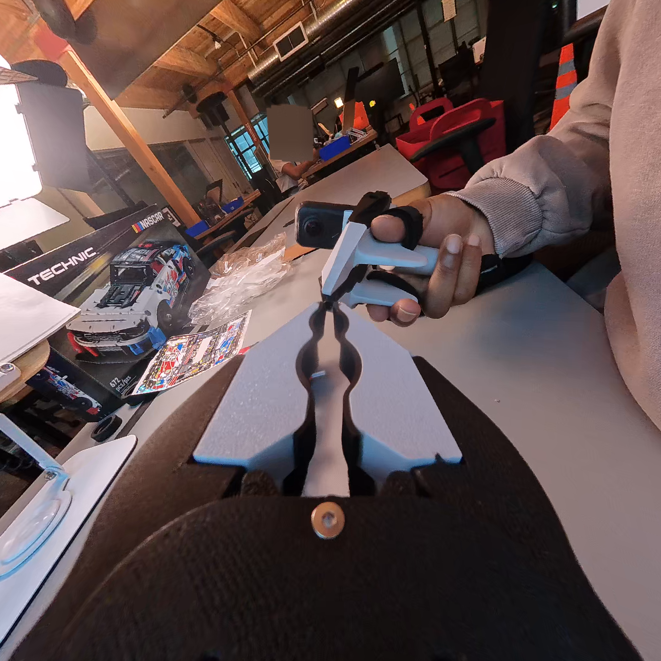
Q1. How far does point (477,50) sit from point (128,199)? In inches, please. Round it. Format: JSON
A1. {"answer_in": 182}

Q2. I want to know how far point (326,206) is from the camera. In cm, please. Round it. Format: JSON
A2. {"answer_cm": 28}

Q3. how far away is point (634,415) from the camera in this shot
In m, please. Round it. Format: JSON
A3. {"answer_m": 0.16}

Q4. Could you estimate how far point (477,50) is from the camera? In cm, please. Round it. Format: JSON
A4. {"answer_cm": 361}

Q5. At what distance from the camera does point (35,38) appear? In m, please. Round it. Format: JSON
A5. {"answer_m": 2.91}

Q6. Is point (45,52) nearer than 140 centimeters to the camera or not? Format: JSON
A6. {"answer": false}

